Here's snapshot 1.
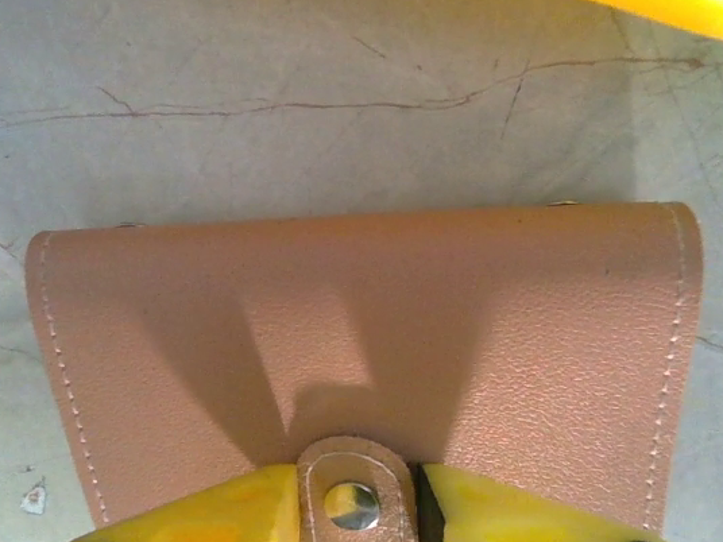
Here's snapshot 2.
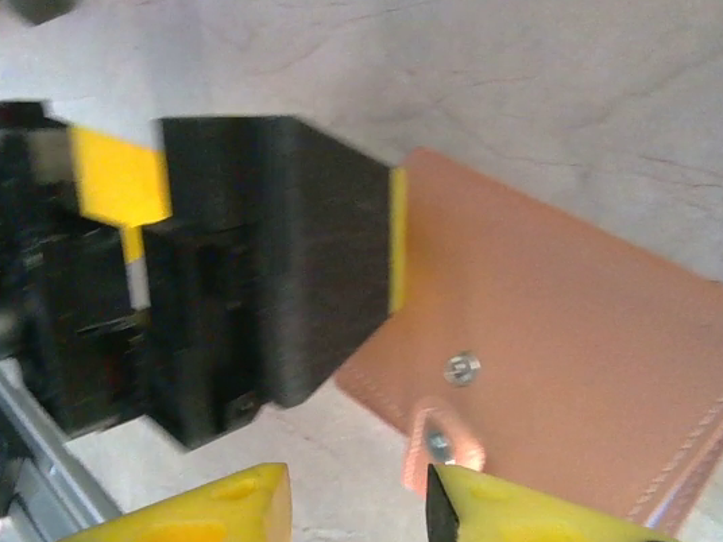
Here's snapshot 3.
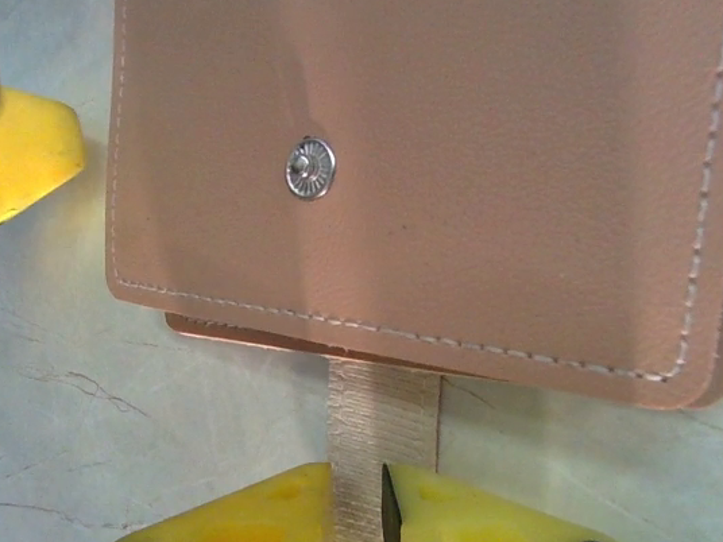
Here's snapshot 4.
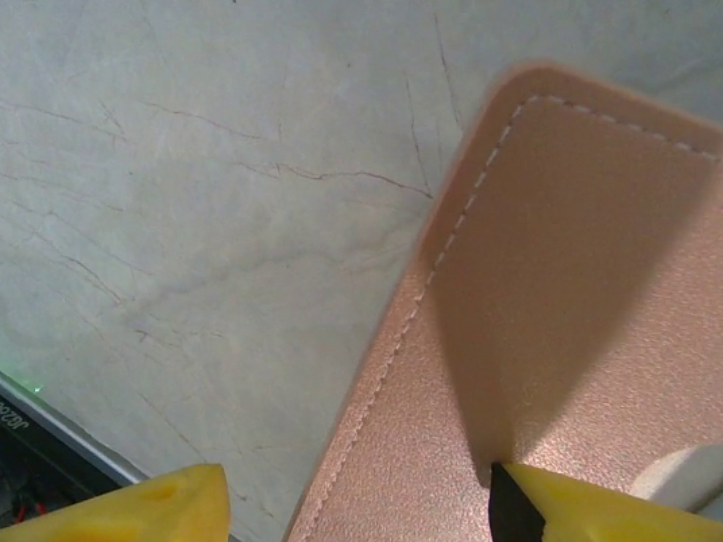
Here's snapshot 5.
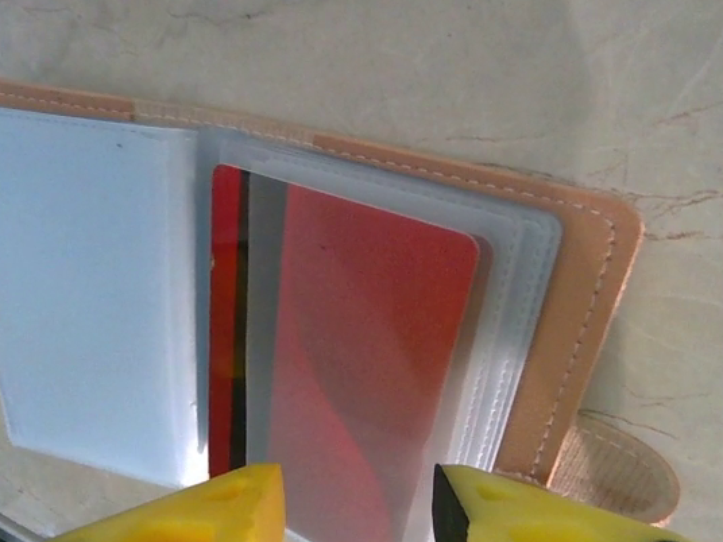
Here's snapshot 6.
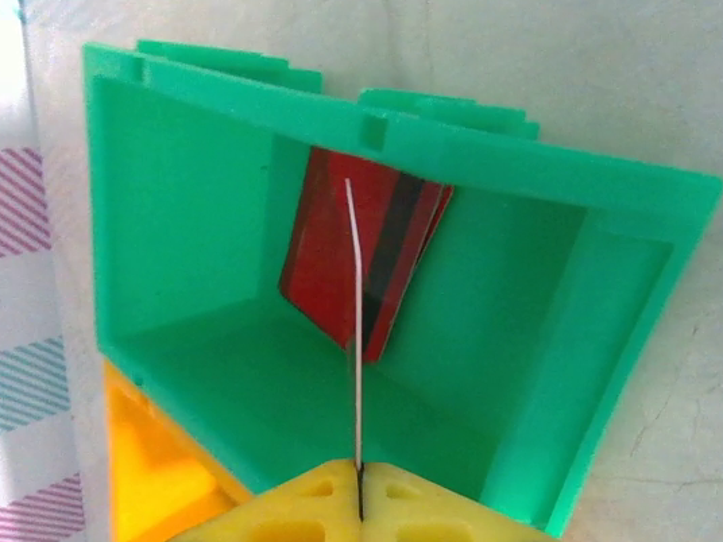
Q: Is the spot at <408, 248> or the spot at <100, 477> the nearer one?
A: The spot at <408, 248>
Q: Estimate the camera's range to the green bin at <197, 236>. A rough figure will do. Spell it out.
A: Twenty-two centimetres
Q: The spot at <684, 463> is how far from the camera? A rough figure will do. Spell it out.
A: Sixteen centimetres
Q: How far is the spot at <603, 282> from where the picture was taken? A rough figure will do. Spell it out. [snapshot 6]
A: Twelve centimetres
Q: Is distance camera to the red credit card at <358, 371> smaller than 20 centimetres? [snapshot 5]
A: Yes
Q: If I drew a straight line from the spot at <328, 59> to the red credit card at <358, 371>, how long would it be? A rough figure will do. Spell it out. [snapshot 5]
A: Six centimetres
